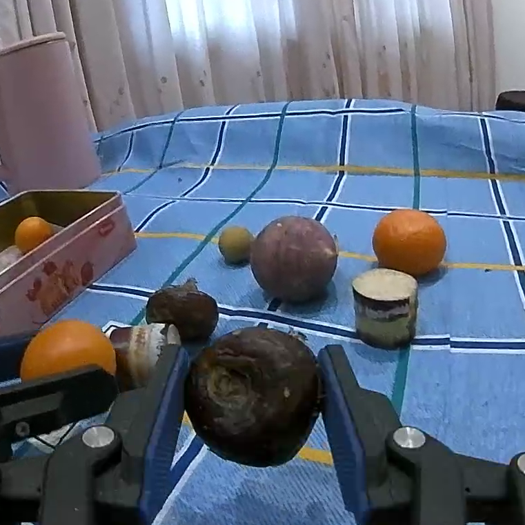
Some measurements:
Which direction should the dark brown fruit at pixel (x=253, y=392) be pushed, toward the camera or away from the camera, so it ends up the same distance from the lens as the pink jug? away from the camera
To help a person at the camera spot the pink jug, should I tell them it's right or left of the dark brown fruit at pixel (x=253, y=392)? left
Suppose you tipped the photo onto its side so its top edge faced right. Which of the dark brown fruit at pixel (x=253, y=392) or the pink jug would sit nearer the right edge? the pink jug
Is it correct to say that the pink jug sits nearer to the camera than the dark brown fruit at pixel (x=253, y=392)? no
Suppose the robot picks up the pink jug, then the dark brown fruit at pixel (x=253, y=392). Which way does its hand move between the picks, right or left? right
